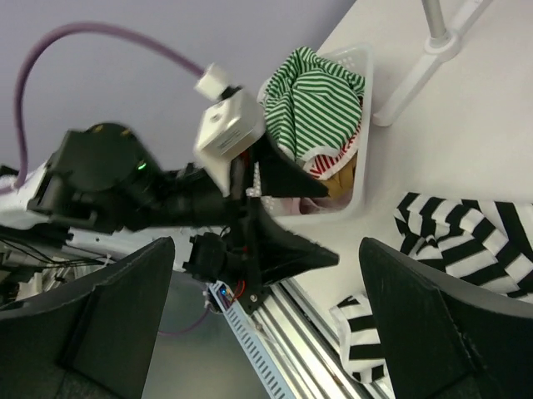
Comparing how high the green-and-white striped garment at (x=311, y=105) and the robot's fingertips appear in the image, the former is higher.
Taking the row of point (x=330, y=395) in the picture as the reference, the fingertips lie above it.
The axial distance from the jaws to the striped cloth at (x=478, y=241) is 146 mm.
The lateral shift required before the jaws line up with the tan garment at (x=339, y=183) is 121 mm to the right.
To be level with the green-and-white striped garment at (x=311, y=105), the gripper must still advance 385 mm.
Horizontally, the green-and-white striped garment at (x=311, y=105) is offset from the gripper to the right.
